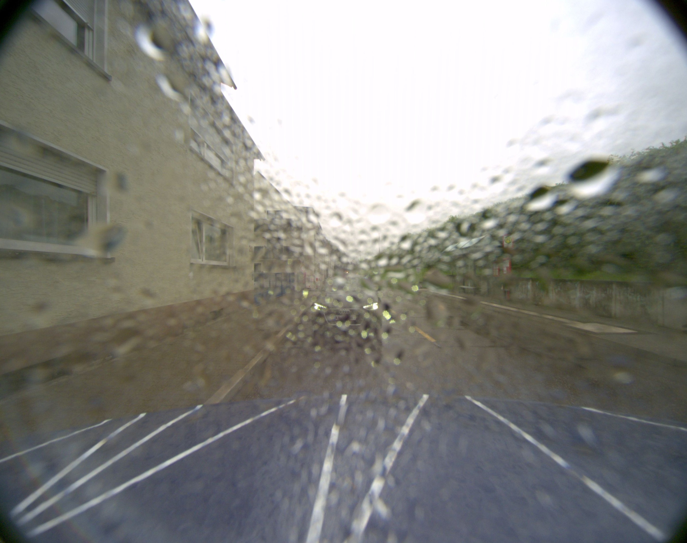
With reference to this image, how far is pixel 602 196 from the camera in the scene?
8.68 m

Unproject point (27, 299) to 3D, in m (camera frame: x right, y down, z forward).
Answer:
(-3.73, 0.30, 2.84)

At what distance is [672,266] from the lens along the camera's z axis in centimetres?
714

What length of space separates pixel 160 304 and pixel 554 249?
14802mm

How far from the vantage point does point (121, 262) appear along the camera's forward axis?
161 inches

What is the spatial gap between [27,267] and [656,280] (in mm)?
14190

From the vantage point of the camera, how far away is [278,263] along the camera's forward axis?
26.5 meters

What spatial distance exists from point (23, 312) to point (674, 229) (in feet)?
46.0

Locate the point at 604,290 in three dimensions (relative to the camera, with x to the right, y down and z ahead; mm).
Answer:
(7508, 482, 6973)

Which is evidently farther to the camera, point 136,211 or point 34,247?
point 136,211

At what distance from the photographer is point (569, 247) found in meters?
10.3

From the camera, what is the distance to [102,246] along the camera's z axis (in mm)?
3754

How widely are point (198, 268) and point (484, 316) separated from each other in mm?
9924

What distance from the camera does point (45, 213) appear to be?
342 centimetres

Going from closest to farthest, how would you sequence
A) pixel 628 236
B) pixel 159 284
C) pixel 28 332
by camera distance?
pixel 28 332
pixel 159 284
pixel 628 236

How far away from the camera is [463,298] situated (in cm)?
1319

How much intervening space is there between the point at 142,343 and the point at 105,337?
74 cm

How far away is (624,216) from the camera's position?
8.05 m

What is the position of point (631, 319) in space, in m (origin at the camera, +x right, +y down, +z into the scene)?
(7.49, 1.19, 6.31)

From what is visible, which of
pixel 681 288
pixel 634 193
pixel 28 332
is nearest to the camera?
pixel 28 332

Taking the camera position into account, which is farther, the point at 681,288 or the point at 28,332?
the point at 681,288

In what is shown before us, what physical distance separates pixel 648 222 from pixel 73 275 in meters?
13.9

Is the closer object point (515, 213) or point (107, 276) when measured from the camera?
point (107, 276)
